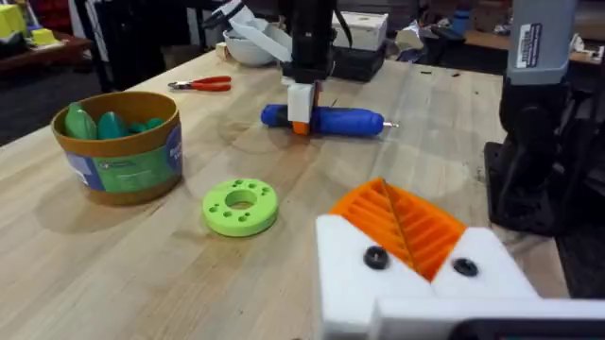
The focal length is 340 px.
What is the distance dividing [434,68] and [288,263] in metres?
0.733

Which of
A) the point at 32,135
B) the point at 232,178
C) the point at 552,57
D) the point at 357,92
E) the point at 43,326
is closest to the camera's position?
the point at 43,326

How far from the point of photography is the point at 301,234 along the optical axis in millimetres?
393

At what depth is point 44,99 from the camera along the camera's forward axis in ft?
9.130

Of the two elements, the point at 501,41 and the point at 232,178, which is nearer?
the point at 232,178

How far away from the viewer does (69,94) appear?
2.884m

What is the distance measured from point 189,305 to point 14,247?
0.701 ft

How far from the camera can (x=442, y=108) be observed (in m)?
0.688

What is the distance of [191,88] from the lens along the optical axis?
2.423ft

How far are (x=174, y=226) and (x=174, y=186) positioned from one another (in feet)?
0.257

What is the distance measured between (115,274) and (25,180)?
24.0 centimetres

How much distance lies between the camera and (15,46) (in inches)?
47.53

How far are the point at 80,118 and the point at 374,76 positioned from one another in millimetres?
632

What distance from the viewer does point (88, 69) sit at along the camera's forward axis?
11.140 feet

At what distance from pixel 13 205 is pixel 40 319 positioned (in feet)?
0.637

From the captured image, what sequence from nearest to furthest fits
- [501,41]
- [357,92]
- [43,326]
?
[43,326]
[357,92]
[501,41]

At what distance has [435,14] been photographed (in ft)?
6.316

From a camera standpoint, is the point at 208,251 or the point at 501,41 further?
the point at 501,41

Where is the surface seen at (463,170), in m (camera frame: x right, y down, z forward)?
(0.242, -0.005, 0.508)

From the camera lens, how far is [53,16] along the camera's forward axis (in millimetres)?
3189

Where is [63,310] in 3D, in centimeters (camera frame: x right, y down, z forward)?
(-21.3, 12.3, 31.0)

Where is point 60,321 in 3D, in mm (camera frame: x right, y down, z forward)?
(-210, 129, 300)

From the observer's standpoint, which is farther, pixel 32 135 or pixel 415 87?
pixel 415 87
